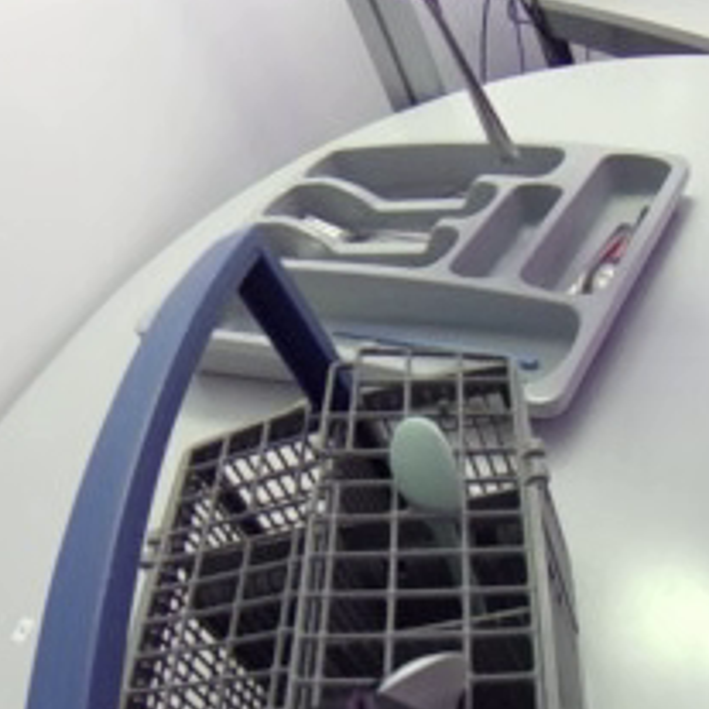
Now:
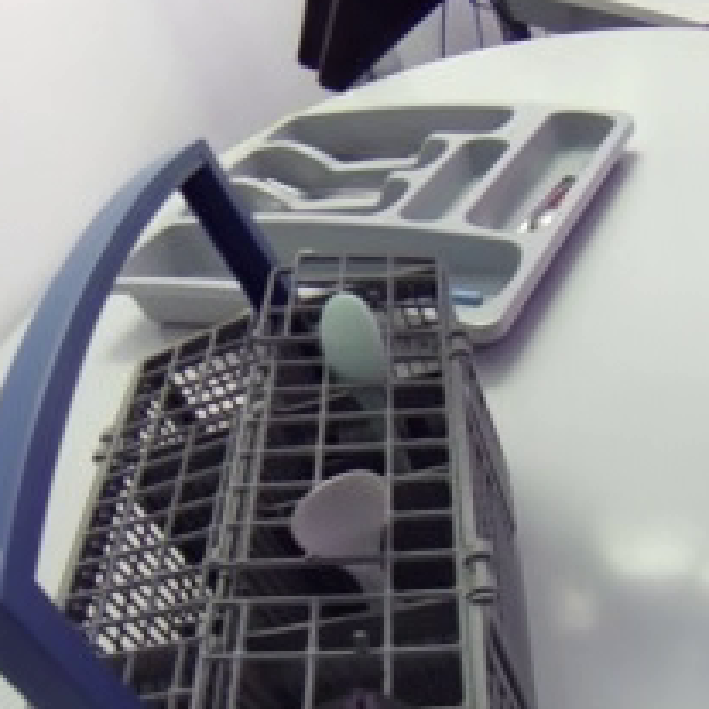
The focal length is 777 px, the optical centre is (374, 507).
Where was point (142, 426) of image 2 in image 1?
[192, 530]
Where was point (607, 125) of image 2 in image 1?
[663, 170]
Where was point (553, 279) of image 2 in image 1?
[611, 345]
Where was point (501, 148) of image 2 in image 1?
[554, 195]
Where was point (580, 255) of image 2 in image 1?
[638, 316]
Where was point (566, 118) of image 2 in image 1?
[620, 161]
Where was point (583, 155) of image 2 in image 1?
[639, 202]
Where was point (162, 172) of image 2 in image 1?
[220, 276]
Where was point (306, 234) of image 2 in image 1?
[354, 290]
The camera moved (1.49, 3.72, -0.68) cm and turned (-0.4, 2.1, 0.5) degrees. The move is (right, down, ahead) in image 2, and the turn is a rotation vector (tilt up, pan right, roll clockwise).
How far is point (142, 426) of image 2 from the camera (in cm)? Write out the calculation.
In image 1: (192, 530)
Lens distortion: too large to triangulate
Depth by eye: about 31.9 cm
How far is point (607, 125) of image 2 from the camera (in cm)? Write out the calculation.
In image 1: (663, 170)
Lens distortion: too large to triangulate
Depth by eye: about 54.5 cm
